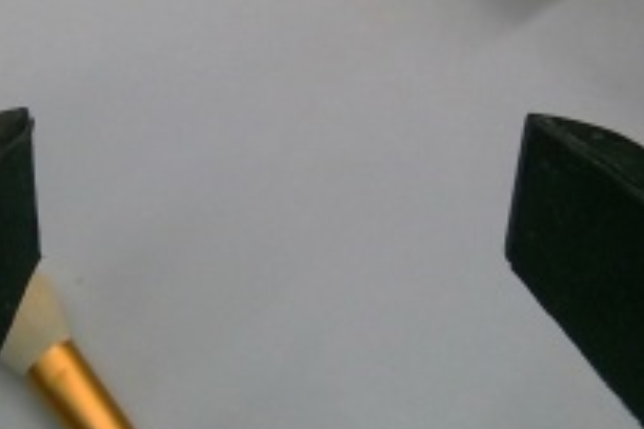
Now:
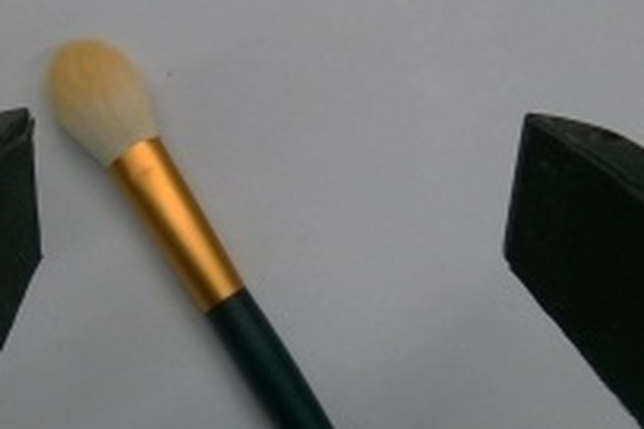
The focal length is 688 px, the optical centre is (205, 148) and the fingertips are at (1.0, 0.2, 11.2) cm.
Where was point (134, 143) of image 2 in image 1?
[47, 348]
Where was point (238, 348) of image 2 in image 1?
out of view
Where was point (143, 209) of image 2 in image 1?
[61, 413]
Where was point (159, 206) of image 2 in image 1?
[76, 408]
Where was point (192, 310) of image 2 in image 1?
out of view
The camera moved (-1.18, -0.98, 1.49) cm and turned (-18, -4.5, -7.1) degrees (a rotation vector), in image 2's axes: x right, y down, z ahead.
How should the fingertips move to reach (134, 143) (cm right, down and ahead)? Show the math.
Same point in image 1: (47, 348)
Lens distortion: small
Corrected for the turn = (47, 348) rotated by (18, 4.5, 7.1) degrees = (99, 109)
Shift in x = 99 - 134 = -35 px
Pixels from centre = 99 - 205 = -106 px
Depth = (focal length * move right - pixels from centre * move ahead) / shift = (688 * (-1.18) - (-106) * 1.49) / (-35) = (-811.84 - (-157.94)) / (-35) = -653.9 / (-35) = 18.7 cm
Right of the camera = (x - centre x) * depth / focal length = (134 - 205) * 18.7 / 688 = -1.9 cm
Down from the camera = (y - centre y) * depth / focal length = (143 - 148) * 18.7 / 688 = -0.1 cm
Offset = (right, down, depth) - fingertips = (-1.9, -0.1, 18.7) - (1.0, 0.2, 11.2) = (-2.9, -0.3, 7.5) cm
If I closed now, would that point be between the fingertips? no
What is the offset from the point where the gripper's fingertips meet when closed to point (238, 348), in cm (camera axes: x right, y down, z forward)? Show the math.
Same point in image 1: out of view, so can't triangulate
Depth ~ 17.2 cm
Right of the camera = (x - centre x) * depth / focal length = (238 - 205) * 17.2 / 688 = 0.8 cm
Down from the camera = (y - centre y) * depth / focal length = (348 - 148) * 17.2 / 688 = 5.0 cm
Offset = (right, down, depth) - fingertips = (0.8, 5.0, 17.2) - (1.0, 0.2, 11.2) = (-0.2, 4.8, 6.0) cm
If I closed now, would that point be between the fingertips? no
